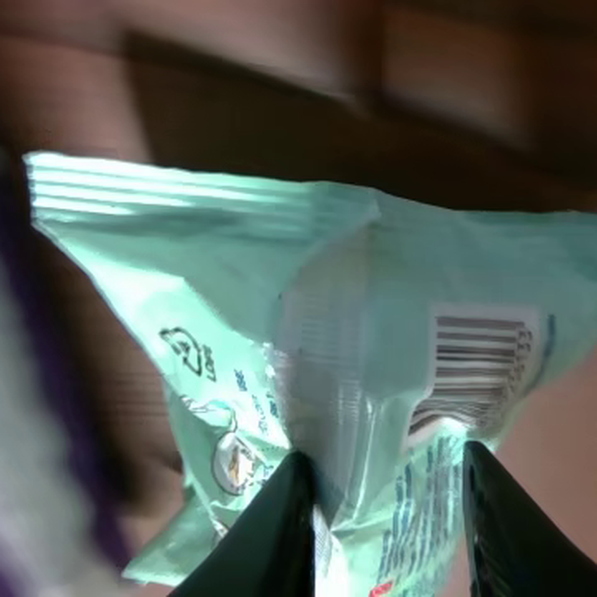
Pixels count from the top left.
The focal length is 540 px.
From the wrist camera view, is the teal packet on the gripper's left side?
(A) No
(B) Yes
B

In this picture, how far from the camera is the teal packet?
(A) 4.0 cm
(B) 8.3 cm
B

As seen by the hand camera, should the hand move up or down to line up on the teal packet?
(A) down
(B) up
B

